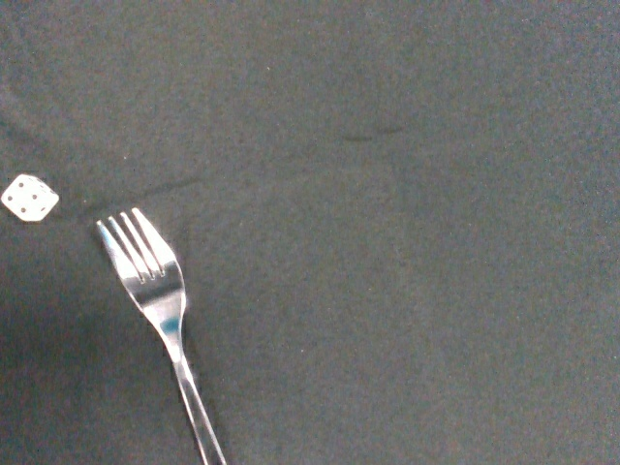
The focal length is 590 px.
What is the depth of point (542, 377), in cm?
28.4
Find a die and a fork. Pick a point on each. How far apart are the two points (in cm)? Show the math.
Die: at (29, 198), depth ≈ 29.3 cm
Fork: at (154, 292), depth ≈ 29.0 cm
Gap across the image ≈ 7.7 cm
Depth gap = 29.3 − 29.0 = 0.3 cm
Distance = √(gap across the image² + depth gap²) = √(7.7² + 0.3²) = 7.7 cm
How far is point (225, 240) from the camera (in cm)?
28.9
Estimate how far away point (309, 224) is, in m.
0.288
